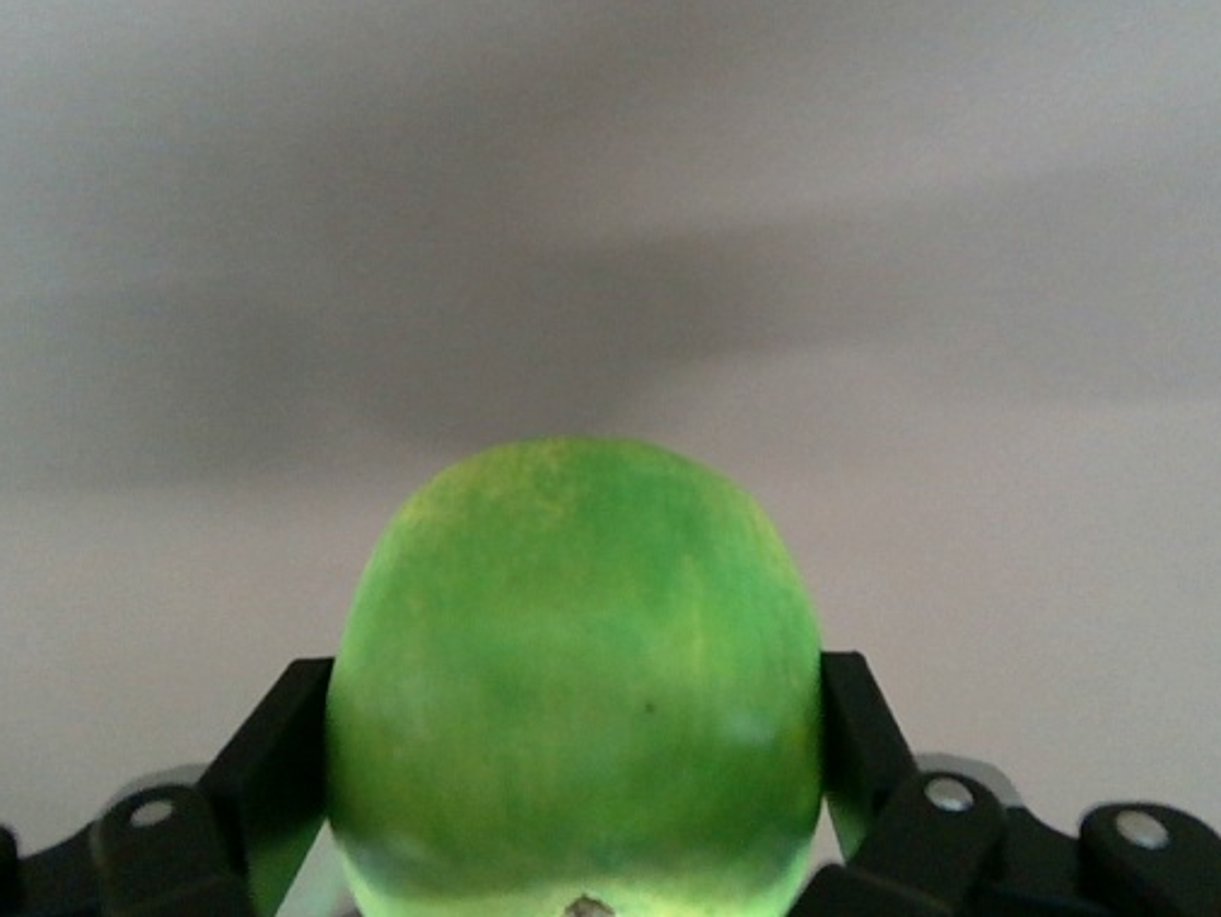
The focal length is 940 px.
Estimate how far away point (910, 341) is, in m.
0.273
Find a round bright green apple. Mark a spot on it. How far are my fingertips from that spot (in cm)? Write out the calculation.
Where the fingertips would meet: pixel (578, 681), depth ≈ 16.4 cm
Round bright green apple: pixel (577, 710), depth ≈ 12.0 cm
Ahead = object depth − fingertip depth = 12.0 − 16.4 = -4.4 cm
Right of the fingertips ≈ 0.3 cm
Down from the fingertips ≈ -1.2 cm
Distance = √(ahead² + right² + down²) = √((-4.4)² + 0.3² + (-1.2)²) = 4.6 cm
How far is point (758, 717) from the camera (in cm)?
12.8
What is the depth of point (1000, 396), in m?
0.283
